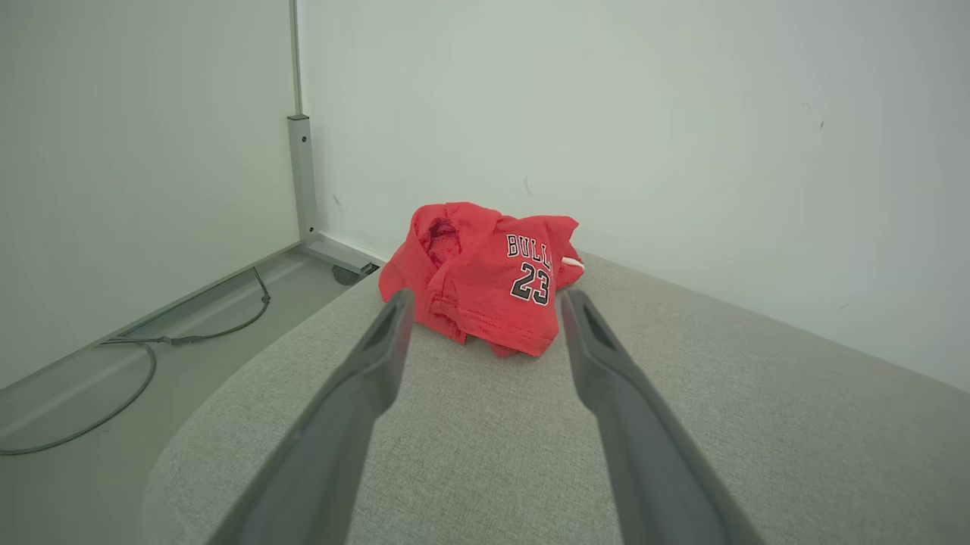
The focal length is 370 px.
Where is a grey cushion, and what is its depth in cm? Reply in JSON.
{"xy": [830, 432], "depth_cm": 29.2}
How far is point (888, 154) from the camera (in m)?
0.462
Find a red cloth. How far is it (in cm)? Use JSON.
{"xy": [476, 260], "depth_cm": 28.9}
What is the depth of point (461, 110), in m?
0.676
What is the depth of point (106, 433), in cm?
54.5
